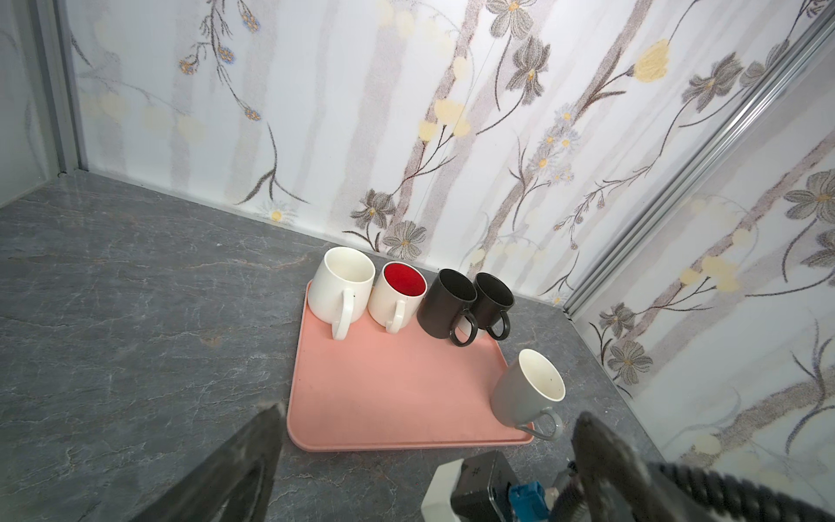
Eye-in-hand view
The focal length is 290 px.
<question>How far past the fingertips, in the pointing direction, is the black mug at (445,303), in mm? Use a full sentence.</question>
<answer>The black mug at (445,303) lies ahead of the gripper tips, along the gripper axis, by 360 millimetres.</answer>
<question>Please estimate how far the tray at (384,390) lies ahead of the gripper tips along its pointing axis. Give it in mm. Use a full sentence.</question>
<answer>Along the tool axis, the tray at (384,390) sits beyond the tool tip by 233 millimetres.</answer>
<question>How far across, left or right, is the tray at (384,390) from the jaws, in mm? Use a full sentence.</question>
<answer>For the fingers to line up with the tray at (384,390), the hand should shift 58 millimetres to the left.</answer>
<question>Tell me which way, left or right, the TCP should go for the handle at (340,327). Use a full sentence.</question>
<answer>The side of the gripper that the handle at (340,327) is on is the left.</answer>
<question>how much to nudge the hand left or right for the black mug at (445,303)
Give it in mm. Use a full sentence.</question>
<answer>The horizontal offset in the image from the tool tip to the black mug at (445,303) is 37 millimetres to the right.</answer>
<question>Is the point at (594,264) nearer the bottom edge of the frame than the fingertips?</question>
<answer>No.</answer>
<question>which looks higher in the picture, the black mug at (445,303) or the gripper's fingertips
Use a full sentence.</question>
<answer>The black mug at (445,303) is higher in the picture.</answer>
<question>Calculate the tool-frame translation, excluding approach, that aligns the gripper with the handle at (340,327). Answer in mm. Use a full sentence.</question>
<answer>Aligning the claw with the handle at (340,327) in the gripper's frame takes 117 millimetres to the left and 176 millimetres down.</answer>
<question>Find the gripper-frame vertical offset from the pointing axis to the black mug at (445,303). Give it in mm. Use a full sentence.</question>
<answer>The up/down offset of the black mug at (445,303) from the tool axis, in gripper coordinates, is 206 millimetres down.</answer>
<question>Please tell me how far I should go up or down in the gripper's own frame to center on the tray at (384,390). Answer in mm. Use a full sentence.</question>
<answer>The TCP, moving up or down in the tool frame to center on the tray at (384,390), needs to go 258 millimetres down.</answer>
